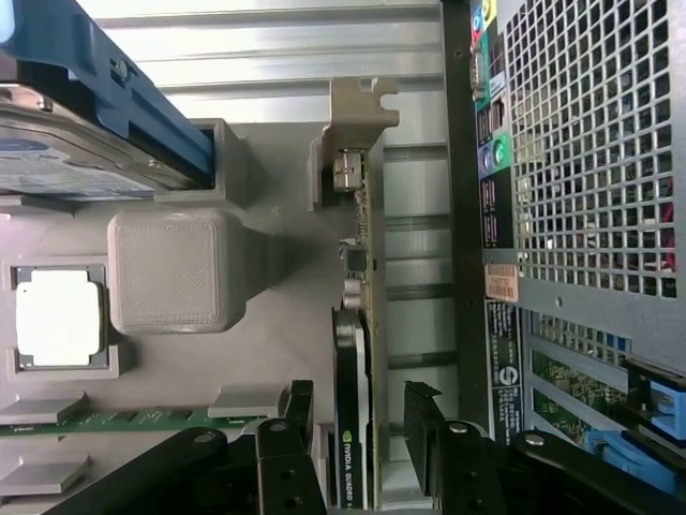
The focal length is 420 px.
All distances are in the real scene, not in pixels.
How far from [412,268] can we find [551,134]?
0.110m

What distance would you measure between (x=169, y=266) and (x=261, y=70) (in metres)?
0.182

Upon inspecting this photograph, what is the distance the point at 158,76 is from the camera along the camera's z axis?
0.781 ft

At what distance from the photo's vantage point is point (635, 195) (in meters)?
0.113

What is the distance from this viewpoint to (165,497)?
0.263ft

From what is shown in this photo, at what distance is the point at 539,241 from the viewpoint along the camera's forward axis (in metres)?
0.167

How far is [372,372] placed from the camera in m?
0.162

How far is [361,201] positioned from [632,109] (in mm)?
91

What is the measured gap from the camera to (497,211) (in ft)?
0.675

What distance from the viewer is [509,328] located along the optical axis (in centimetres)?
22.8

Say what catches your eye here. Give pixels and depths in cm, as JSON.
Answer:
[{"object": "gpu", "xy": [354, 365], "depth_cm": 16.1}]

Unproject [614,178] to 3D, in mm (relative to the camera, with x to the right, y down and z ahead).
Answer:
(79, -24, 121)

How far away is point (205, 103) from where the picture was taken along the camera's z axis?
23.9 centimetres

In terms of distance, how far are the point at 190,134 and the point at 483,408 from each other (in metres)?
0.200

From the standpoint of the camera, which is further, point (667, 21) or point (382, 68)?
point (382, 68)

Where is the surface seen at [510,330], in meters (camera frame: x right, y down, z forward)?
(0.091, 0.037, 0.228)

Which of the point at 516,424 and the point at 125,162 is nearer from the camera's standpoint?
the point at 125,162

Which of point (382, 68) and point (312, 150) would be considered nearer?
point (312, 150)
